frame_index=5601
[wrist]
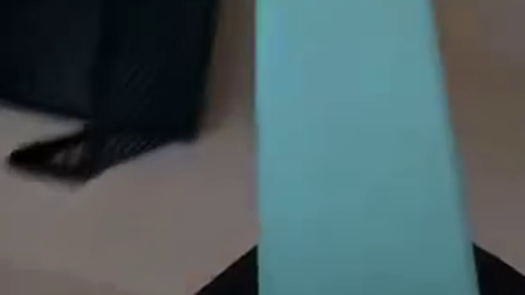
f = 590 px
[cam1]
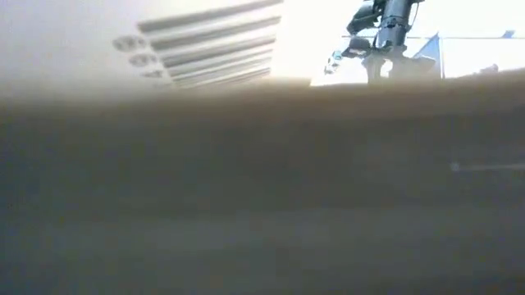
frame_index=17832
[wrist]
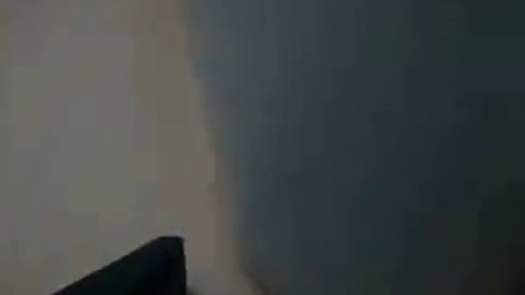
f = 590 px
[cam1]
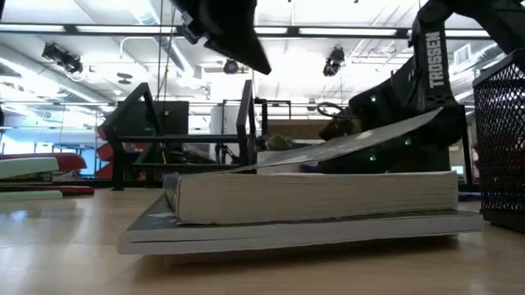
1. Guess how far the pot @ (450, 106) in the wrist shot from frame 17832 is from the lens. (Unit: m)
0.062 m
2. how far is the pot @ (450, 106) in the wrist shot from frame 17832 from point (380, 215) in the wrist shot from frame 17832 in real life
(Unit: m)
0.020 m
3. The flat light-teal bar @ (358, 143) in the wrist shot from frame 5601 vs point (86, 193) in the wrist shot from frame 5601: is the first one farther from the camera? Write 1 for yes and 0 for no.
0
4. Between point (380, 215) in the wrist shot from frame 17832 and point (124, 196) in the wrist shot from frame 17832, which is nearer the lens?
Point (380, 215) in the wrist shot from frame 17832
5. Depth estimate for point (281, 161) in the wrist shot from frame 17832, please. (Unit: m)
0.078 m
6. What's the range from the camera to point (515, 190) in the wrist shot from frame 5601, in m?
0.291 m
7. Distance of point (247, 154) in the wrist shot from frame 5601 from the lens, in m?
0.325 m
